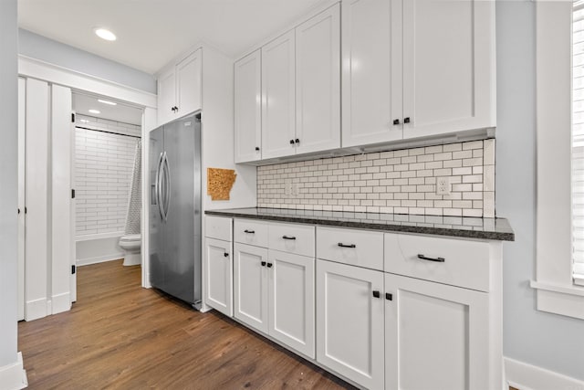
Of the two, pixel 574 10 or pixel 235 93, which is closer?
pixel 574 10

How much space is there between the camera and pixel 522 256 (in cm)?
145

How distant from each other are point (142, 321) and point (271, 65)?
2525 millimetres

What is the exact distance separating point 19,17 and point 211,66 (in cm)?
155

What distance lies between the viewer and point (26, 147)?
2.33 metres

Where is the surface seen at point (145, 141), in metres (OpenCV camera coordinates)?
(-1.76, -0.65, 3.09)

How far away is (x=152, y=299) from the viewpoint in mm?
2773

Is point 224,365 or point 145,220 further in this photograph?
point 145,220

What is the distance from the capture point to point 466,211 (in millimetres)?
1573

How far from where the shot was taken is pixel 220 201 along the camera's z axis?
257 centimetres

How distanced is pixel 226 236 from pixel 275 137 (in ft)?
3.13

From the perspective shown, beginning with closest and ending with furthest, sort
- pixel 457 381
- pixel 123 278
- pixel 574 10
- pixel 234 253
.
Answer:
pixel 457 381
pixel 574 10
pixel 234 253
pixel 123 278

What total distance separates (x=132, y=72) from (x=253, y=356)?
126 inches

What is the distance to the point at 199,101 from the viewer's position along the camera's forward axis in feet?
8.07

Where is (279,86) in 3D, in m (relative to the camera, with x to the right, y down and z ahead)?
(-0.11, -0.93, 2.21)

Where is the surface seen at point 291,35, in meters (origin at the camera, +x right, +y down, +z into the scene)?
(0.00, -1.31, 2.12)

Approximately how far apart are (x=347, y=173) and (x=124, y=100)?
2603mm

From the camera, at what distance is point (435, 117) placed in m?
1.43

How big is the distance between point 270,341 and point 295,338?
0.35 m

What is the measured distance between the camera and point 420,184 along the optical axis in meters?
1.75

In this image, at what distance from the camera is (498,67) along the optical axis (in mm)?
1493

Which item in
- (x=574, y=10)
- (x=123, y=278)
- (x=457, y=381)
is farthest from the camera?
(x=123, y=278)

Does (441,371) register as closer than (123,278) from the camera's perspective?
Yes
